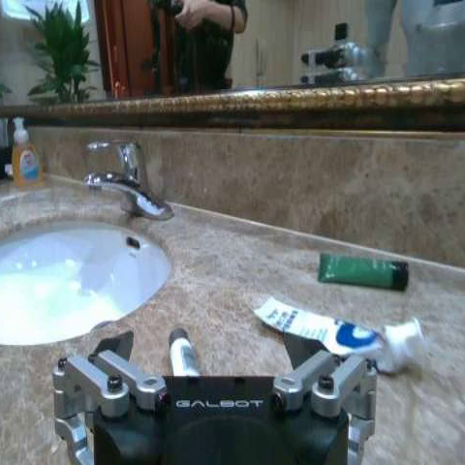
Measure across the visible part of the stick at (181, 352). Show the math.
Real size ≈ 2.2 cm
Edge pixels: (170, 355), (194, 350)
Size in pixels = √((194 - 170)² + (355 - 350)²) = 25 px
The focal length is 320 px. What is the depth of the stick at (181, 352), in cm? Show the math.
Depth = focal length × real size / size in pixels = 320 × 2.2 / 25 = 28.2 cm
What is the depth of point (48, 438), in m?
0.260
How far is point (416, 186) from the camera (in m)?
0.413
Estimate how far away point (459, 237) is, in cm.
39.4
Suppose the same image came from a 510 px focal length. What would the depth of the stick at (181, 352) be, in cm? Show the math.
Depth = focal length × real size / size in pixels = 510 × 2.2 / 25 = 44.9 cm
